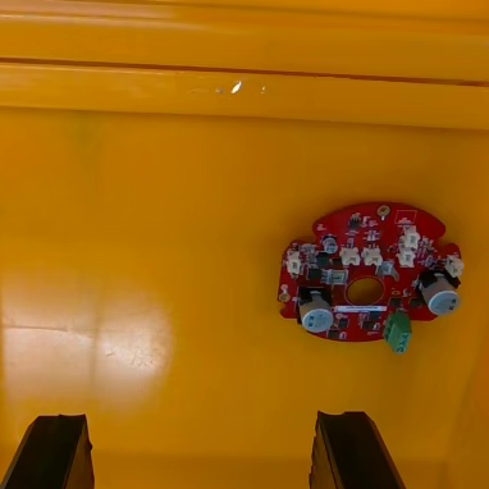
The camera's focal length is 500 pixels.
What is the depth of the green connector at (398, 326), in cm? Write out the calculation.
Physical size ≈ 2.1 cm
Edge pixels: (398, 312), (398, 352)
Apparent size = 352 - 312 = 40 px
Distance = focal length · physical size / apparent size = 500 · 2.1 / 40 = 26.2 cm
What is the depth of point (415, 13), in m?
0.224
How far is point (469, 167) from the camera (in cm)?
24.8
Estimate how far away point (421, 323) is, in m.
0.282
